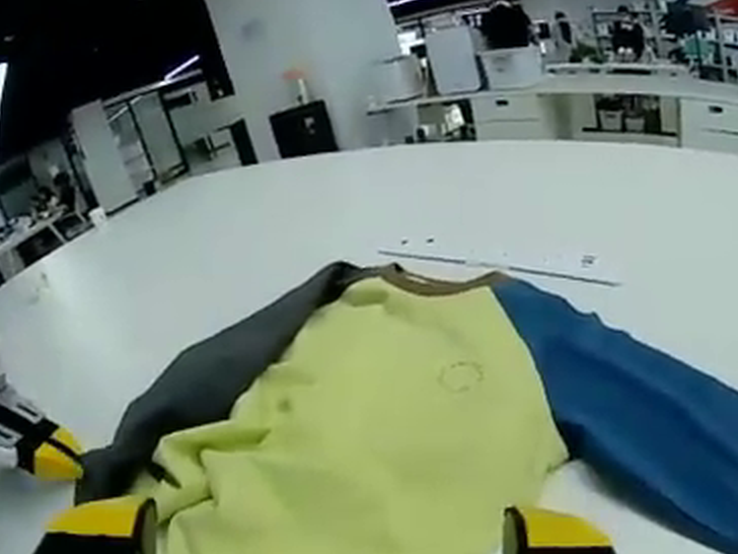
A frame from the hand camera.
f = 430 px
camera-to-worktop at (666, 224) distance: 17.2 inches
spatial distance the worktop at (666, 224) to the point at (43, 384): 33.0 inches
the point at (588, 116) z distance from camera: 150.5 inches
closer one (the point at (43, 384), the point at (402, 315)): the point at (402, 315)
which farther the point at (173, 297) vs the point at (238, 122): the point at (238, 122)
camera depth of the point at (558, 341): 12.0 inches
